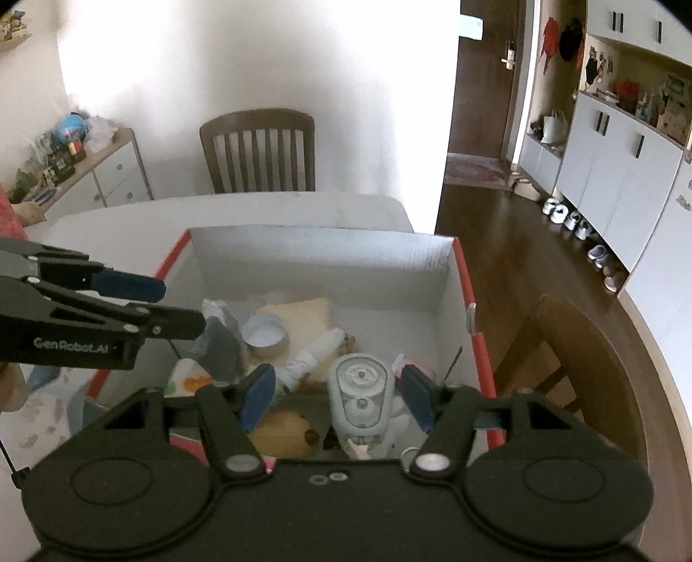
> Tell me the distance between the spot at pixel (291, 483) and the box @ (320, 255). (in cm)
It comes to 28.5 centimeters.
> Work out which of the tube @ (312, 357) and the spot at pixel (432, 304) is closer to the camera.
Should be the tube @ (312, 357).
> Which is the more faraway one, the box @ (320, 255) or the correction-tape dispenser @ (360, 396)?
I think the box.
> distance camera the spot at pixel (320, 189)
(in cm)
129.9 centimeters or so.
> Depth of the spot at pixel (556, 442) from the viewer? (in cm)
I'd say 5.5 centimeters.
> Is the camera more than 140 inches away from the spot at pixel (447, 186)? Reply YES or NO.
NO
